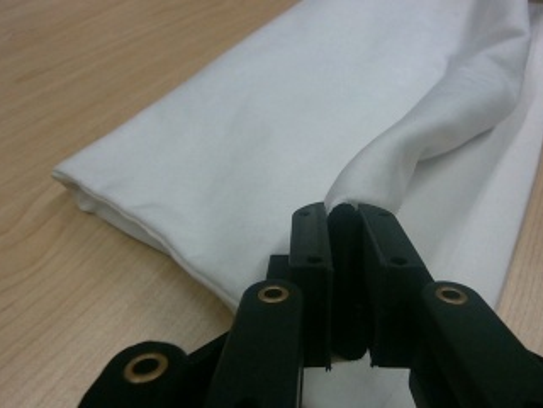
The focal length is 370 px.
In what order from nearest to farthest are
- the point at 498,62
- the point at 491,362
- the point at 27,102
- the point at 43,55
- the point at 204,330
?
the point at 491,362, the point at 204,330, the point at 498,62, the point at 27,102, the point at 43,55

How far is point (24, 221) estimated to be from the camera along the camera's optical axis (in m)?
0.174

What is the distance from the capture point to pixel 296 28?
0.269 meters

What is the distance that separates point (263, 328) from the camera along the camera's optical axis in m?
0.061

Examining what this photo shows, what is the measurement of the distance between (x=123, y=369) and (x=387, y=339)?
49 mm

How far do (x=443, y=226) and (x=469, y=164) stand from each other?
4.4 centimetres

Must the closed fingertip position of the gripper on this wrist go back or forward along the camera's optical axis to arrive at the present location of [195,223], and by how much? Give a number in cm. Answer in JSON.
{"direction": "forward", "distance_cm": 5.2}

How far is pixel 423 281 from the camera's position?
7.1 centimetres

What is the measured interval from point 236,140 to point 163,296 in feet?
0.292

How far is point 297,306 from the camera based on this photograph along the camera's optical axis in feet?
0.215

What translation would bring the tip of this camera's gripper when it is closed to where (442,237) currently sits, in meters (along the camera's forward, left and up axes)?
(0.044, -0.055, -0.007)

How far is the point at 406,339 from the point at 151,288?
0.351 ft

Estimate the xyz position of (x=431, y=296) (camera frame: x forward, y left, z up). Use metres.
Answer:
(0.065, -0.030, -0.017)

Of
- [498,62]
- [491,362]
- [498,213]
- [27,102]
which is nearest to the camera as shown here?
[491,362]

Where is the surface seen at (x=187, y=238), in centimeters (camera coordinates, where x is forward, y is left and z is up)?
(14.9, 3.3, -1.4)

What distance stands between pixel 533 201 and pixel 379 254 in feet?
0.451

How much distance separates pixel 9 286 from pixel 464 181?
0.203 meters

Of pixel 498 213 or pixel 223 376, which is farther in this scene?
pixel 498 213

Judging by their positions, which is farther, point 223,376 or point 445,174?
point 445,174

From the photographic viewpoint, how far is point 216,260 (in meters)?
0.142

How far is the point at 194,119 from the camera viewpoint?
0.207 meters

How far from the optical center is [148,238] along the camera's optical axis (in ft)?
0.521

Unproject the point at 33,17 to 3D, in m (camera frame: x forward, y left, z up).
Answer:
(0.311, 0.189, 0.149)

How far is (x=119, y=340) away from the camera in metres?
0.137

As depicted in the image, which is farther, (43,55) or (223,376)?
(43,55)

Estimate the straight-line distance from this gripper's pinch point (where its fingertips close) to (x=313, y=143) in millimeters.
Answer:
91

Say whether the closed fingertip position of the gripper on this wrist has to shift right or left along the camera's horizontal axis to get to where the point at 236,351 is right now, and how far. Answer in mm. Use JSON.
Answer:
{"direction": "left", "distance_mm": 25}
